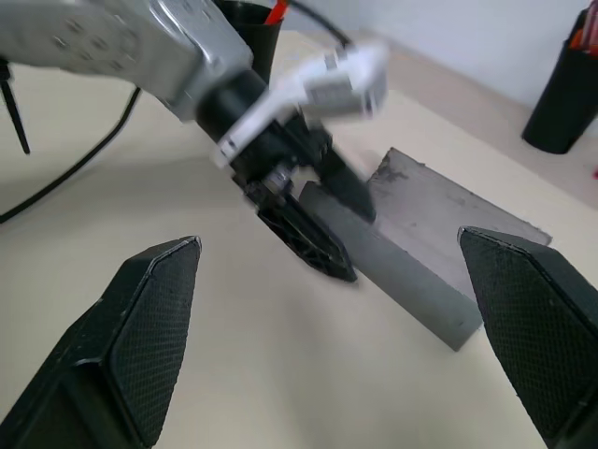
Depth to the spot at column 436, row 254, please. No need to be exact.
It's about 24 cm away.

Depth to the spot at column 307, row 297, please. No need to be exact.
It's about 24 cm away.

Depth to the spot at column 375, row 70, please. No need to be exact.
It's about 19 cm away.

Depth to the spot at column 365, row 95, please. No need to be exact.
It's about 19 cm away.

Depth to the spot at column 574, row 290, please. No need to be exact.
It's about 6 cm away.

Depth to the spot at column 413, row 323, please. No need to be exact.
It's about 24 cm away.

